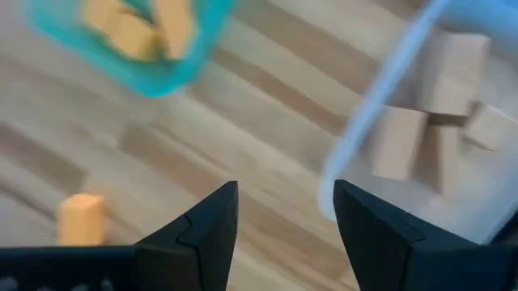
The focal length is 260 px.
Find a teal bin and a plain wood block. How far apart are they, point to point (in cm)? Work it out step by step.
Teal bin: at (139, 72), depth ~ 22.5 cm
Plain wood block: at (398, 133), depth ~ 22.2 cm
Difference across the image ~ 22.7 cm
Depth difference = 22.5 - 22.2 = 0.3 cm
Straight-line distance = sqrt(difference across the image**2 + depth difference**2) = sqrt(22.7**2 + 0.3**2) = 22.7 cm
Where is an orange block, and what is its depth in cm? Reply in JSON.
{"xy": [82, 209], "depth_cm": 27.8}
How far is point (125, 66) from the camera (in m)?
0.219
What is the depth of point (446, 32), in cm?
22.5
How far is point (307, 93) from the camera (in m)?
0.252
